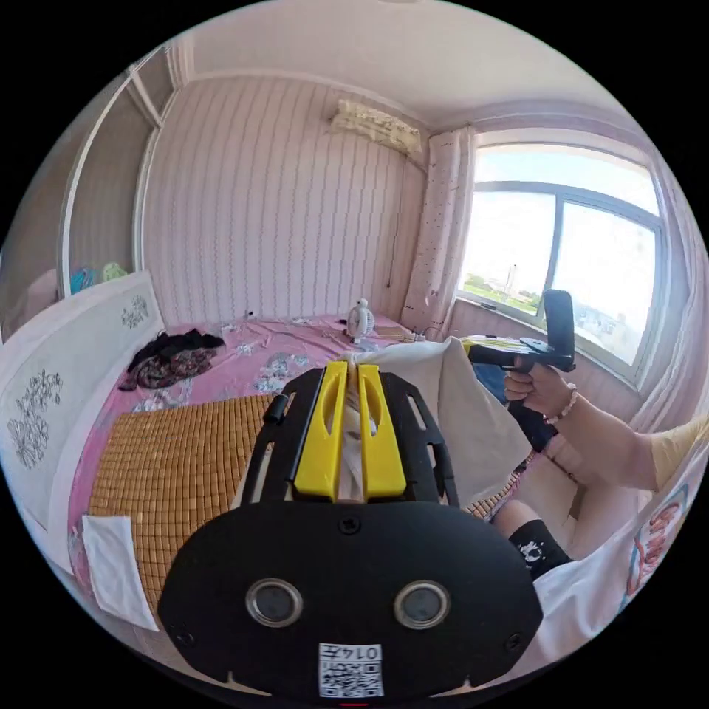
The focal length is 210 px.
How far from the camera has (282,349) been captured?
1.413 m

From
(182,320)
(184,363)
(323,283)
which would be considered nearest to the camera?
(184,363)

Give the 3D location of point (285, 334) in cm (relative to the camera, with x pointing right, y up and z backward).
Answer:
(-60.0, 21.3, -165.9)

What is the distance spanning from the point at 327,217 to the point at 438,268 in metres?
1.282

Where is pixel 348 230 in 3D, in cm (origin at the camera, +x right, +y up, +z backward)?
(-9.9, 134.9, -192.1)

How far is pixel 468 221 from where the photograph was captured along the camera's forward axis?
5.571 feet

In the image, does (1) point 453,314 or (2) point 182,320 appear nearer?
(2) point 182,320

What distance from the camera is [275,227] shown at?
5.232 feet

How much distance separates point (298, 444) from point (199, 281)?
2.103 metres

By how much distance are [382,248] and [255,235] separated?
137.5cm

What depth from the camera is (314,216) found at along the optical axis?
5.582 feet

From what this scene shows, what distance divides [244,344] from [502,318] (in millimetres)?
2253

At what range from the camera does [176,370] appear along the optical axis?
955mm

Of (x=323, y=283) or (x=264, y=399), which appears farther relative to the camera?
(x=323, y=283)

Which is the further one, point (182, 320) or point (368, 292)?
point (368, 292)

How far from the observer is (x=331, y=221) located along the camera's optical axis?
180.4 cm

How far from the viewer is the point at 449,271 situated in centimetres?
191.2

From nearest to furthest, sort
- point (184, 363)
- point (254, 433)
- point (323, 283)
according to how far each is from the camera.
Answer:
point (254, 433) < point (184, 363) < point (323, 283)

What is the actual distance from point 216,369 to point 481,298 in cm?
239.0

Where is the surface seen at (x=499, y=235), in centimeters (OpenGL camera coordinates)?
(145.6, 128.5, -160.8)

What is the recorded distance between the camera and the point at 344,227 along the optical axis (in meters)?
1.891

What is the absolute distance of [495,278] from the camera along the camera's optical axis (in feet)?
5.721

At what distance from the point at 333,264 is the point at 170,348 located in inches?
65.85
